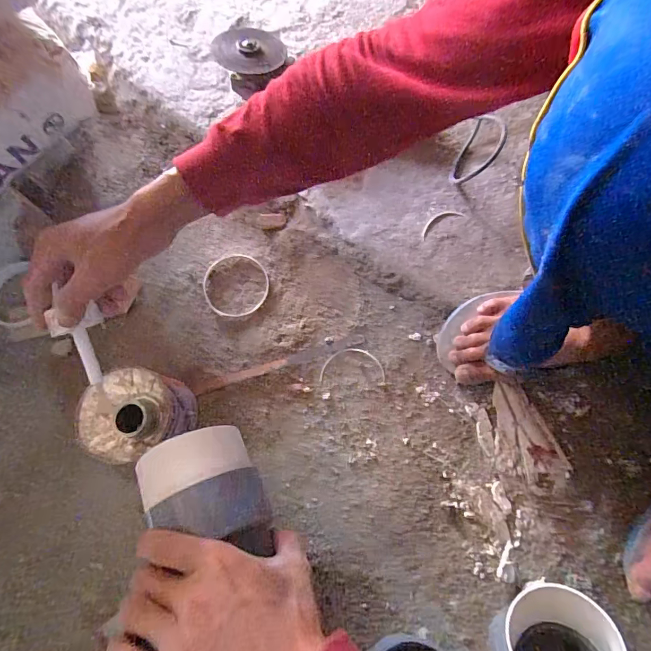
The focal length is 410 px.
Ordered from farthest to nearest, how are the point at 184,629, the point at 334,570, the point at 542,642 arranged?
the point at 334,570 → the point at 542,642 → the point at 184,629

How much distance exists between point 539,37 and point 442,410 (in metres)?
0.417

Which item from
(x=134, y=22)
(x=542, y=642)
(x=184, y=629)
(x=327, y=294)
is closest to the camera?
(x=184, y=629)

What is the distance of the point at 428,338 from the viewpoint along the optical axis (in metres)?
0.546

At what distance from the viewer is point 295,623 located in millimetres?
248

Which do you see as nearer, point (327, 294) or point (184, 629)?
point (184, 629)

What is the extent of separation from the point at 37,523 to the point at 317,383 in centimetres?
37.6

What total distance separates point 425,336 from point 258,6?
24.22 inches

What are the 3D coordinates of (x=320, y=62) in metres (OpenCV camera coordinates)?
(-0.004, -0.203, 0.303)

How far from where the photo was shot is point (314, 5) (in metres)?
0.648

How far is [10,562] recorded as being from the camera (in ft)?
1.639

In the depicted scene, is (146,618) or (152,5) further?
(152,5)

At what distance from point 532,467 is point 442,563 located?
0.160 metres

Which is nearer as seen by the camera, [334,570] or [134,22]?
[334,570]

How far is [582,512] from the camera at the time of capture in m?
0.506

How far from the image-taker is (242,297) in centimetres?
56.9

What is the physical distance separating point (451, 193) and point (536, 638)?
0.523 meters

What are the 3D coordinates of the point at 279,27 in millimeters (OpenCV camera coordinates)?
(-74, -488, 641)

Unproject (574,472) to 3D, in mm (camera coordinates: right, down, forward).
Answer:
(310, 181, 512)

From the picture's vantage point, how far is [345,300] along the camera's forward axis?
1.856ft

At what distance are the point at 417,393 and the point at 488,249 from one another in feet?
0.713

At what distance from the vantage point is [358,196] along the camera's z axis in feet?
1.844

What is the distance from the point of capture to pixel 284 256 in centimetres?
58.3
